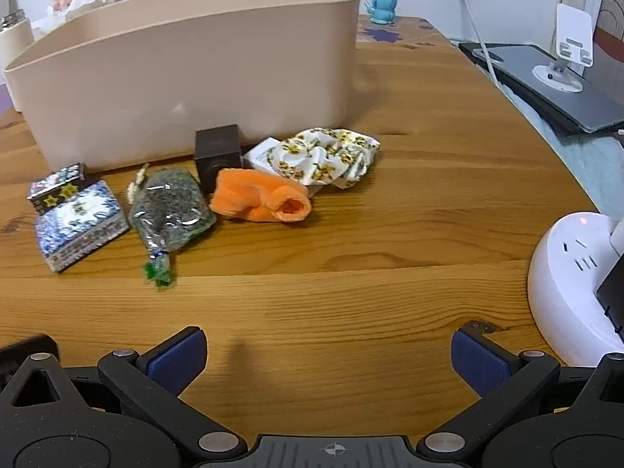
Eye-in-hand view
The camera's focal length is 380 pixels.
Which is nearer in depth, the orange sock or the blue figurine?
The orange sock
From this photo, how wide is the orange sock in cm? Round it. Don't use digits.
Three centimetres
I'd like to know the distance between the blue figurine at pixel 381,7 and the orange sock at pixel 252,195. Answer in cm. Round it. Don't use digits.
Fifty-two centimetres
